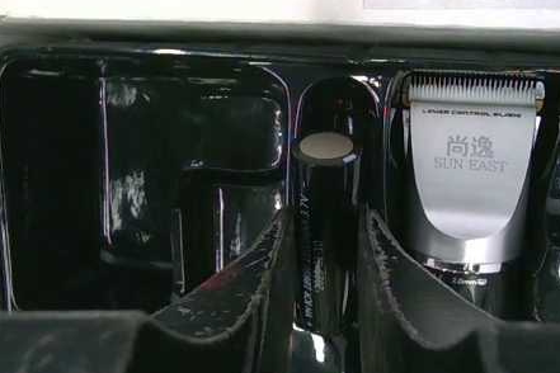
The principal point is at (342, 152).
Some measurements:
> how far away is the black cylinder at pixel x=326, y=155 from the gripper's fingertips in x, y and z? use mm and camera axes x right, y down, z forward, measuring from the fingertips.
(0, -19, -19)
> Give the vector from the gripper fingertips to the clipper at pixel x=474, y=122 in mm, in the camera frame with x right, y down, z forward.
(44, -29, 3)
